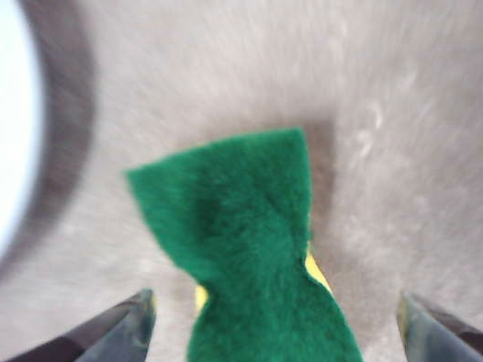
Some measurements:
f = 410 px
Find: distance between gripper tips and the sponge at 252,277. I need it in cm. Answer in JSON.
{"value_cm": 2.0}
